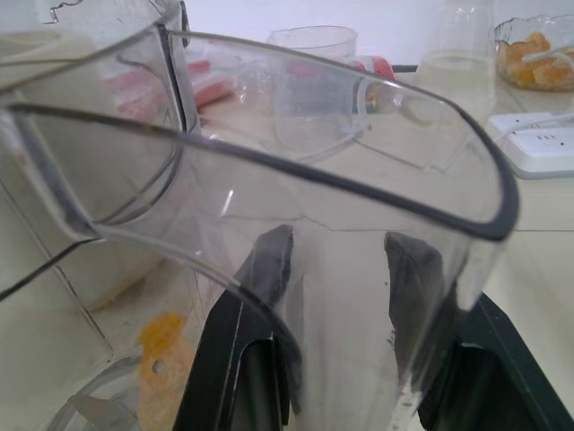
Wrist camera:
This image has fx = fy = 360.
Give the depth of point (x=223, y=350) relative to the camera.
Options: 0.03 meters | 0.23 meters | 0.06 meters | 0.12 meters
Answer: 0.06 meters
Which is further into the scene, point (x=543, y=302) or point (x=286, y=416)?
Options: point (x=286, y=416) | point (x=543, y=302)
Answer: point (x=543, y=302)
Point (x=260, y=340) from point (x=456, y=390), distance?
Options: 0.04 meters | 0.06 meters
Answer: 0.04 meters
